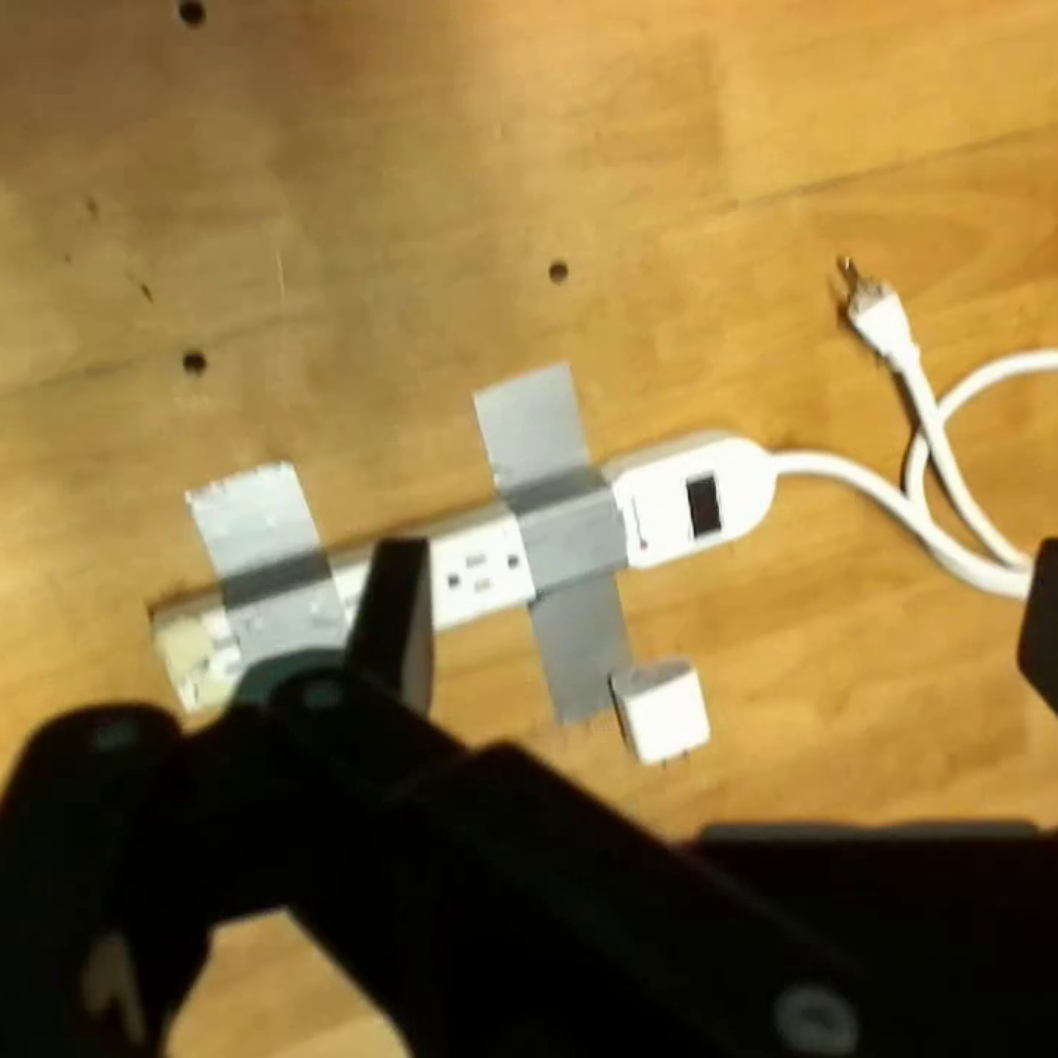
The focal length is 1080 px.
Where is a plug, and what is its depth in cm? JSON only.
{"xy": [878, 319], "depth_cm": 49.4}
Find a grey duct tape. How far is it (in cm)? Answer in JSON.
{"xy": [557, 495], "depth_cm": 48.7}
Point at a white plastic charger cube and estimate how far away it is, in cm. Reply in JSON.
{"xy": [656, 687], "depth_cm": 53.7}
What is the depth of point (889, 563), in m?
0.55
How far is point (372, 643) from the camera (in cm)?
12.6
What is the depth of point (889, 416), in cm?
52.0
